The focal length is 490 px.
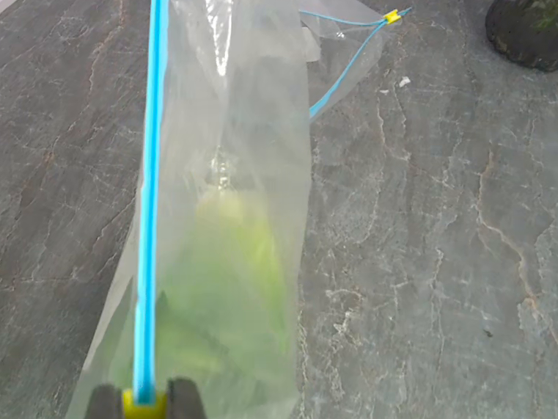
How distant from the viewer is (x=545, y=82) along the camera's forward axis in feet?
1.961

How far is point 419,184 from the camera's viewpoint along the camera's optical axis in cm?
51.0

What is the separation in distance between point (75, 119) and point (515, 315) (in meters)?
0.414

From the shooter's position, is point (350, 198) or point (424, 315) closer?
point (424, 315)

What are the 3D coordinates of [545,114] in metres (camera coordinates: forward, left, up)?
(0.575, -0.248, 0.094)

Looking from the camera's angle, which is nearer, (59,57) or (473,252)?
(473,252)

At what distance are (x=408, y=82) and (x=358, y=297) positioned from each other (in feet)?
0.797

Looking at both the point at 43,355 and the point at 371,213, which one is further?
the point at 371,213

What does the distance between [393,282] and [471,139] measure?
17.5 cm

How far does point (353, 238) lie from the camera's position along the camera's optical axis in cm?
47.1

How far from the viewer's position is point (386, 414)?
406 millimetres

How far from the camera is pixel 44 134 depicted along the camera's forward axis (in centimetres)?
47.1

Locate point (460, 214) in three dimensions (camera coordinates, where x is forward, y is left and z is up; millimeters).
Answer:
(499, -147, 1)

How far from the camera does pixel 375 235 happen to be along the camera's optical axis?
47.6cm

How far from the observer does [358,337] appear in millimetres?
428

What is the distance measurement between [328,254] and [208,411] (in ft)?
0.959

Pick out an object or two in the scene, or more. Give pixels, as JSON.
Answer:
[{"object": "blue zip strip", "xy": [154, 96]}]

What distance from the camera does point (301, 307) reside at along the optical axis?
43.2 cm
